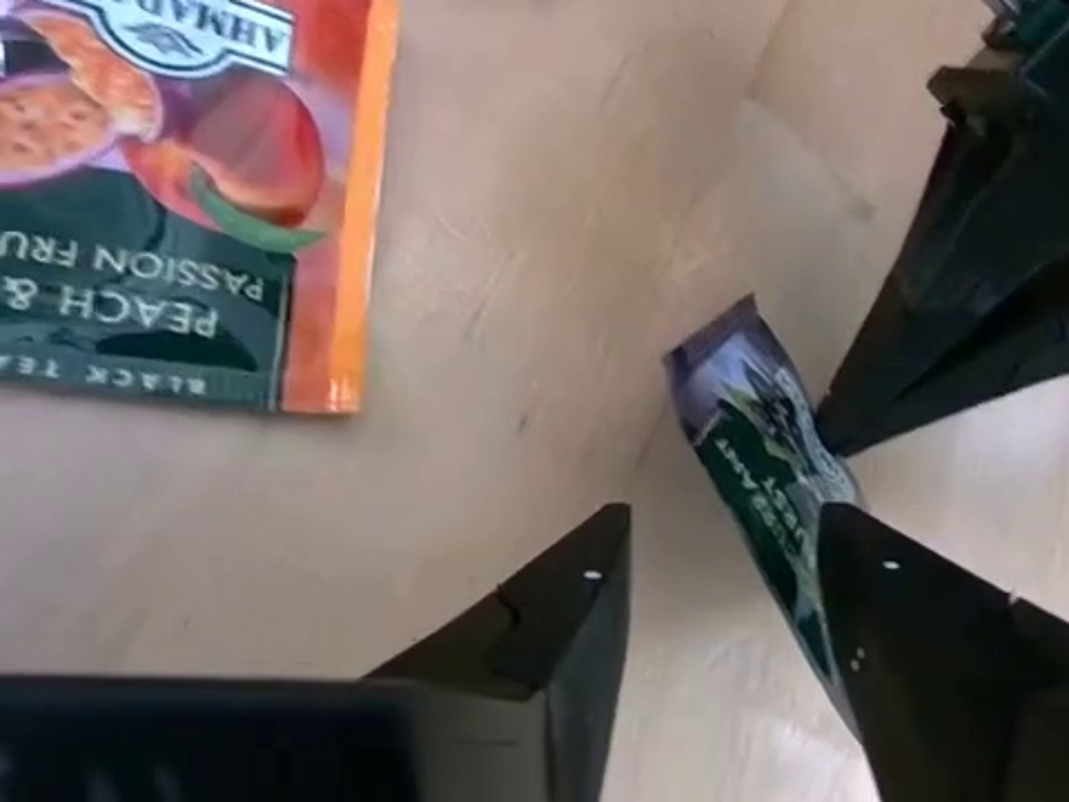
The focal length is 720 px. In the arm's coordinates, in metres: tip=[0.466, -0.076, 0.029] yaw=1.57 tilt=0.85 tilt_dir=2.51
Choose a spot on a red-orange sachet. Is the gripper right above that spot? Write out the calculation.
Red-orange sachet: at (141, 201)
Where the gripper would land: (610, 549)
Gap right in the picture ≈ -0.079 m
Gap up in the picture ≈ 0.043 m
Picture right, in the arm's axes = (cos(yaw), sin(yaw)) = (cos(1.57), sin(1.57)) = (0.001, 1.000)
Picture up, in the arm's axes = (-sin(yaw), cos(yaw)) = (-1.000, 0.001)
Move = gap right * picture right + gap up * picture up = -0.079 * (0.001, 1.000) + 0.043 * (-1.000, 0.001) = (-0.043, -0.079) m
New position = tip + move = (0.466, -0.076) + (-0.043, -0.079) = (0.423, -0.155) m
Length of the move = sqrt((-0.043)^2 + (-0.079)^2) = 0.090 m
Lined up (within 0.02 m)? 0.090 >= 0.02, so no
